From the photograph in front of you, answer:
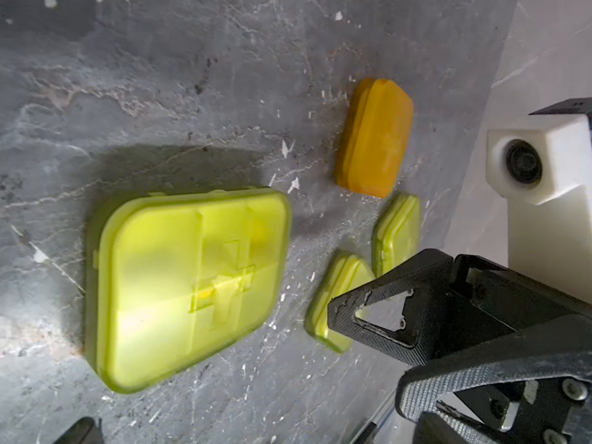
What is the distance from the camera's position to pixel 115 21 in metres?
0.11

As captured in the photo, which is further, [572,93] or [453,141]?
[572,93]

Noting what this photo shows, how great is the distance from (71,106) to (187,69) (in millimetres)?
45

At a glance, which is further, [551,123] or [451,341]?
[451,341]

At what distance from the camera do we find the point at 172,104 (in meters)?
0.13

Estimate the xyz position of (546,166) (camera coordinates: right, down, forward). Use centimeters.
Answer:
(9.9, -2.0, 15.9)

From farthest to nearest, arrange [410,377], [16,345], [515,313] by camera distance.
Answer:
[515,313] → [410,377] → [16,345]

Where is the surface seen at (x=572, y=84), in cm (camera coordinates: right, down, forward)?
(41.0, -19.2, 60.2)

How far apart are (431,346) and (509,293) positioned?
0.189 ft

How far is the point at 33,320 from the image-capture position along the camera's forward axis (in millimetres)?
108

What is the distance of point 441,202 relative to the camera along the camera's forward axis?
1.791 feet

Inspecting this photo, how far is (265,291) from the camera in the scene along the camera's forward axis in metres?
0.18

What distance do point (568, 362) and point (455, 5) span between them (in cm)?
33.0

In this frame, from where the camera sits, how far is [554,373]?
0.449 ft

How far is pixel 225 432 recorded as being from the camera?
225 millimetres

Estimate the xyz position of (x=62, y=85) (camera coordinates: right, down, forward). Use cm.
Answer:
(-6.8, -3.7, 9.9)

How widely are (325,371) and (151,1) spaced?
12.42 inches

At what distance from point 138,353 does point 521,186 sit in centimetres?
17.2

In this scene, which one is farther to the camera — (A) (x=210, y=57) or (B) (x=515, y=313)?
(B) (x=515, y=313)

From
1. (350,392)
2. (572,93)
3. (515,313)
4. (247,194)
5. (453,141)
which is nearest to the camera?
(247,194)

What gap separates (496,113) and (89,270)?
0.70 metres

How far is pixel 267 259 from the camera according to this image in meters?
0.17

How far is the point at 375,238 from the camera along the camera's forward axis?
1.140 feet
